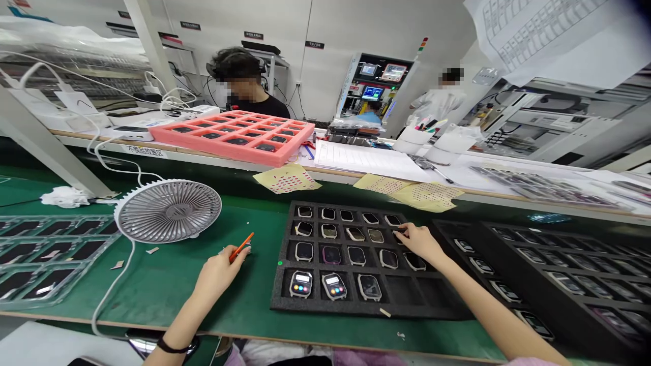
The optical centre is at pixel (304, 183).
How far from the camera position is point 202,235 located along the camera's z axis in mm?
427

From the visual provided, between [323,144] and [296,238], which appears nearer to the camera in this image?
[296,238]

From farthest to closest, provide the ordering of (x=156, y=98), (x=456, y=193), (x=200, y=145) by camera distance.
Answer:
(x=156, y=98)
(x=456, y=193)
(x=200, y=145)

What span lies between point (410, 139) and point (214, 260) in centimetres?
69.0

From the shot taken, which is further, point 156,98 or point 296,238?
point 156,98

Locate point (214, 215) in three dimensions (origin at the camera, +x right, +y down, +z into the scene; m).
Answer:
(-0.218, 0.101, 0.391)

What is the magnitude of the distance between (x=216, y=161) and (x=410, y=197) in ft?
1.709

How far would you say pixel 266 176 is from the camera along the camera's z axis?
41.9 centimetres

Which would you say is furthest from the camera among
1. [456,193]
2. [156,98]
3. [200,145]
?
[156,98]

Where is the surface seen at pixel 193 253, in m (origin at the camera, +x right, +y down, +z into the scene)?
(-0.268, 0.223, 0.390)

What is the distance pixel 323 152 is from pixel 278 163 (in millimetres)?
162

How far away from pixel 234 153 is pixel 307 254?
33.1 centimetres

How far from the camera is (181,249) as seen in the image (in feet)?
1.282

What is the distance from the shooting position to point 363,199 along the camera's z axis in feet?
2.927

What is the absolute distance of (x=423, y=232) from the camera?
0.389 meters

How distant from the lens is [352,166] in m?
0.403

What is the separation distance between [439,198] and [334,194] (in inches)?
18.18

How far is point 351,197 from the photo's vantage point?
871mm

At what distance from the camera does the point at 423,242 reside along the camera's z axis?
1.178 feet

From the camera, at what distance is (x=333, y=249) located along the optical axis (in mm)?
375

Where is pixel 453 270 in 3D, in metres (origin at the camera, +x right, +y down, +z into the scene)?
(0.283, 0.219, 0.307)

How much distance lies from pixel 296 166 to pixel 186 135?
254mm
